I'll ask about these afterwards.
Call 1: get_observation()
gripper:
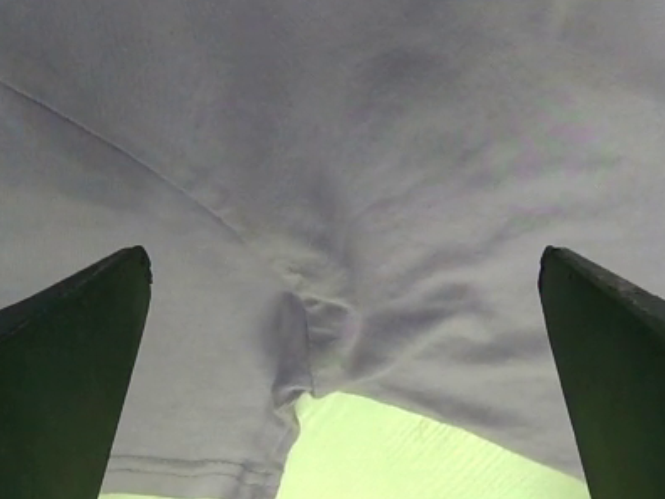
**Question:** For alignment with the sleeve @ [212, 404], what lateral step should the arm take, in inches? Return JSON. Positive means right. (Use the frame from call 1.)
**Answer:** {"right_in": -1.6}

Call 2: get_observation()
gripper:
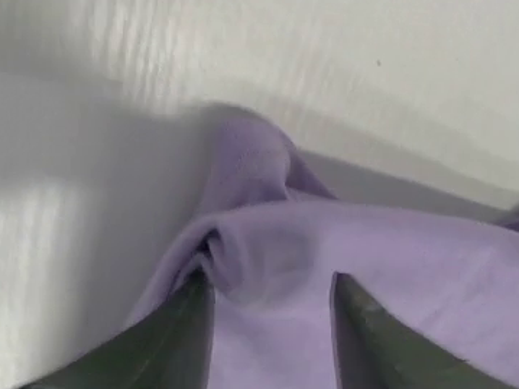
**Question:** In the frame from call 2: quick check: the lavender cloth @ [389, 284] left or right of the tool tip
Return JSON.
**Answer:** {"value": "right"}

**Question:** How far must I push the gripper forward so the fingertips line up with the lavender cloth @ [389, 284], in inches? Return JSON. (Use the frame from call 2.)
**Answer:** {"value_in": 1.6}

